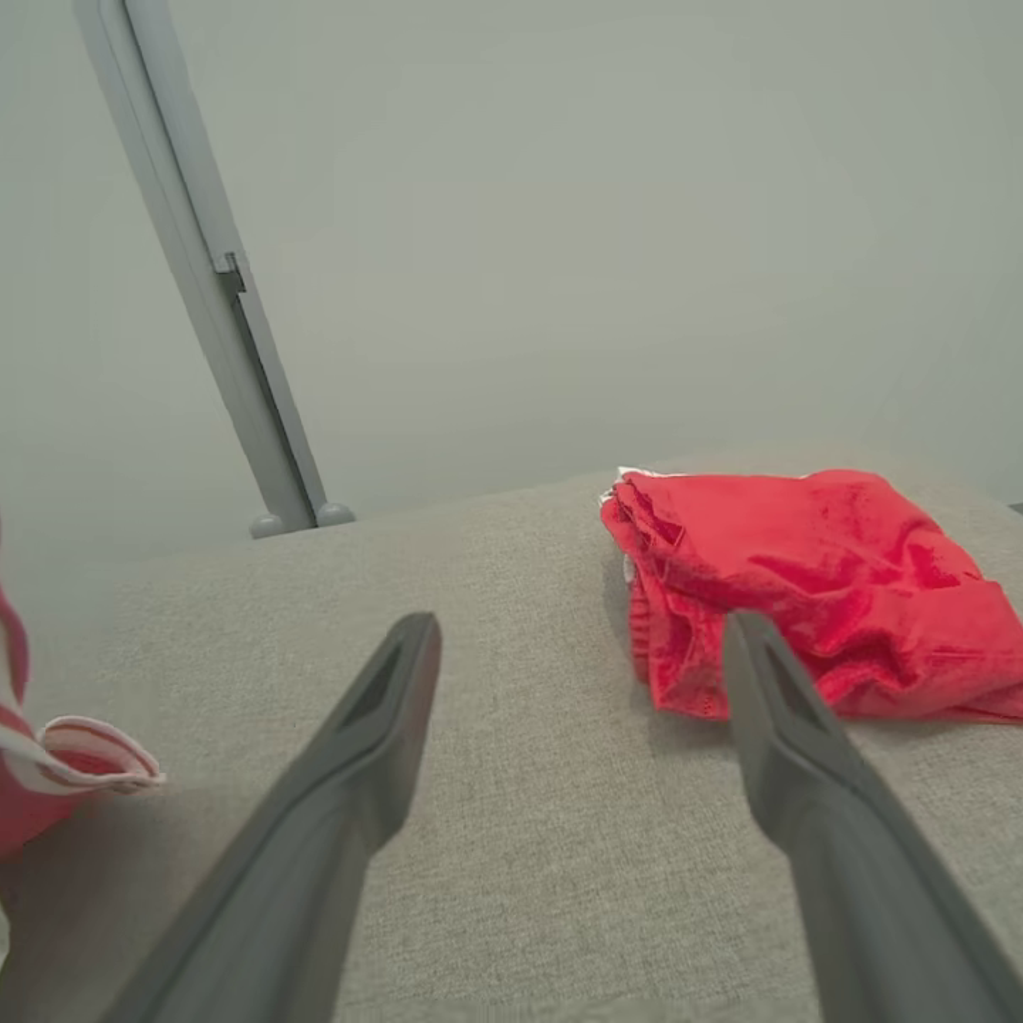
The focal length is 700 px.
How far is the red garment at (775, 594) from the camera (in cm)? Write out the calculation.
Physical size ≈ 14.2 cm
Edges: (632, 593), (1005, 596)
Size in pixels = √((1005 - 632)² + (596 - 593)²) = 373 px
Distance from the camera = focal length × physical size / size in pixels = 700 × 14.2 / 373 = 26.6 cm
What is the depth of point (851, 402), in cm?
82.5
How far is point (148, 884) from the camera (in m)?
0.228
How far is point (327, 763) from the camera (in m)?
0.078
